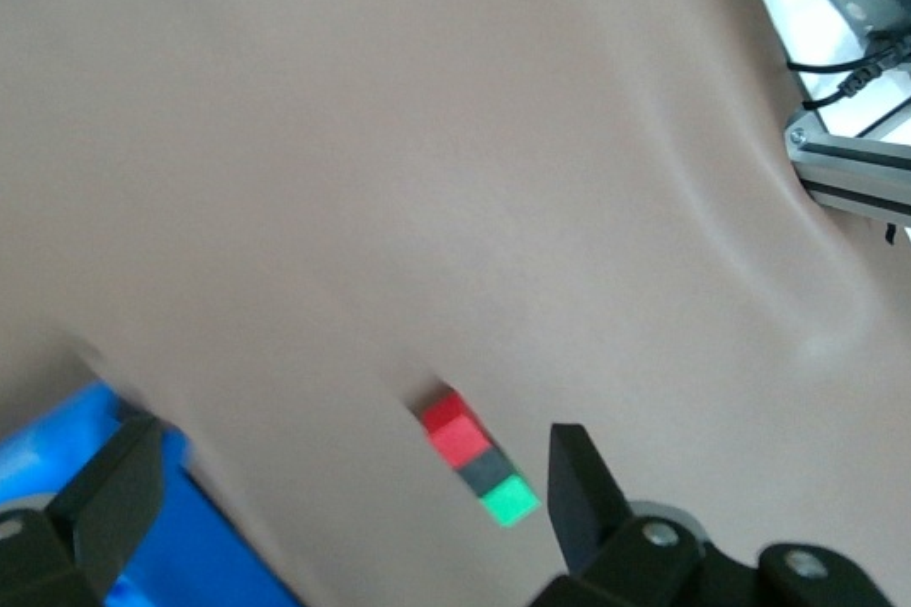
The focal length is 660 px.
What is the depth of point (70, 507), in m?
0.115
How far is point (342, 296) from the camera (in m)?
0.493
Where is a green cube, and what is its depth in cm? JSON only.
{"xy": [512, 500], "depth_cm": 51.8}
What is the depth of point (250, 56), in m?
0.448
